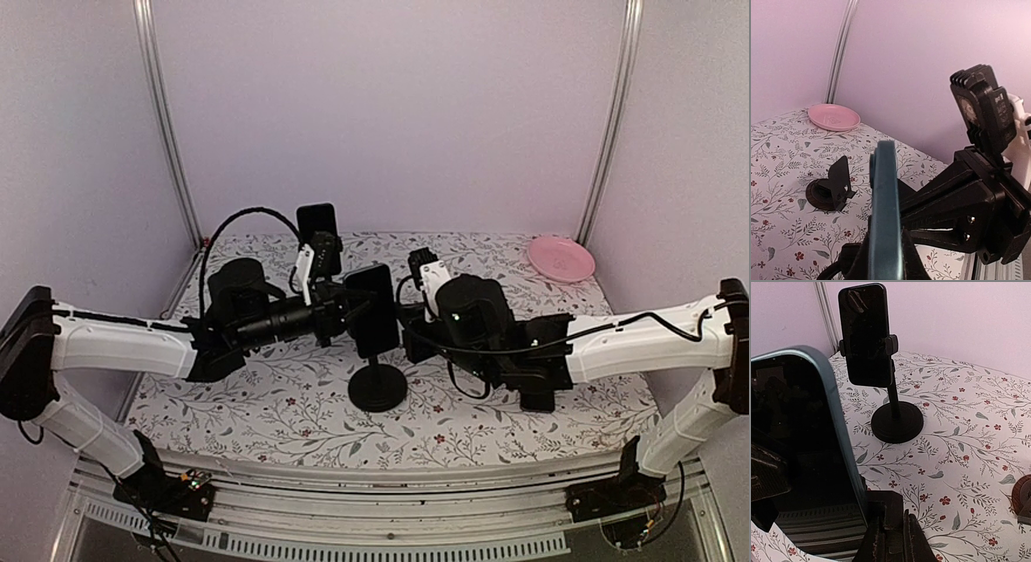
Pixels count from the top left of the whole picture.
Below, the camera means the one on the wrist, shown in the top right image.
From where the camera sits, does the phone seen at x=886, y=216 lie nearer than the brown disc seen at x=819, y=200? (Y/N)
Y
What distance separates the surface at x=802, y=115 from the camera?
68.7 centimetres
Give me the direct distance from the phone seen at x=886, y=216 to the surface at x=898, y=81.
70.1 centimetres
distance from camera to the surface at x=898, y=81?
71.2 centimetres
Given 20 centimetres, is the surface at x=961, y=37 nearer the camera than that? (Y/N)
N
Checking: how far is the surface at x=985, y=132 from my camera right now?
11.8 centimetres
